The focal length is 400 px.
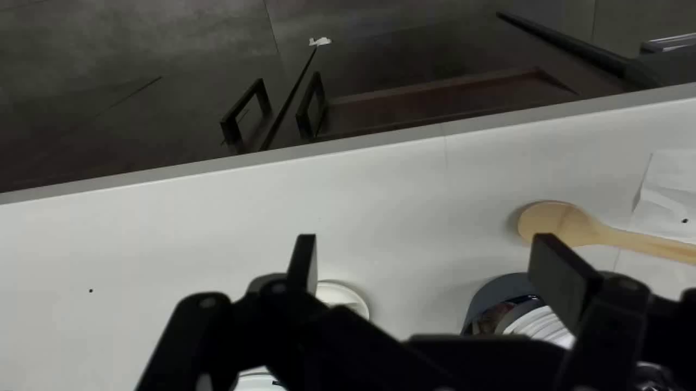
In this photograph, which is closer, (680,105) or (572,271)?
(572,271)

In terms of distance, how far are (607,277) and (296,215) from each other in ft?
1.28

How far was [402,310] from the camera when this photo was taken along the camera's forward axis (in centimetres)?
56.7

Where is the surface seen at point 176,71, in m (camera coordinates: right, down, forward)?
(-0.547, -0.397, 1.256)

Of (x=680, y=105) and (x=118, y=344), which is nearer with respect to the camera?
(x=680, y=105)

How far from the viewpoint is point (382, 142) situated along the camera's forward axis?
441 millimetres

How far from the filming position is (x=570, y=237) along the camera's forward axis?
476mm

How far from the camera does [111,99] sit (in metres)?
1.01

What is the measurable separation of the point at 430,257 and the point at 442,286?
5.5 centimetres

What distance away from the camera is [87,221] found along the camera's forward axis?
50.4cm

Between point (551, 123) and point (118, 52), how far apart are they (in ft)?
4.25

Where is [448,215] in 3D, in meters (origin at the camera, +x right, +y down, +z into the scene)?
(0.117, 0.021, 0.475)

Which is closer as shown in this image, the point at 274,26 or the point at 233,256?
the point at 233,256

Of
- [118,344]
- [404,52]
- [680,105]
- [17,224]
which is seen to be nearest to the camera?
[680,105]

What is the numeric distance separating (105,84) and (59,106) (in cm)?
24.1

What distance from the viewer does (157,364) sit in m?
0.09

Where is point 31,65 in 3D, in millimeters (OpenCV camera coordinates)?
(-1018, -421, 1277)

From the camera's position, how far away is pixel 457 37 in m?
0.93

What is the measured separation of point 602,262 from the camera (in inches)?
19.71

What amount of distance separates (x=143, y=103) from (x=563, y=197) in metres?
0.88

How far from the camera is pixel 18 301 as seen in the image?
0.59m

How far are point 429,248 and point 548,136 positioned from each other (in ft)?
0.62

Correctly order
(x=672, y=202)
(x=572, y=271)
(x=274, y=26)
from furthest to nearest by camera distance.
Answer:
(x=274, y=26) → (x=672, y=202) → (x=572, y=271)
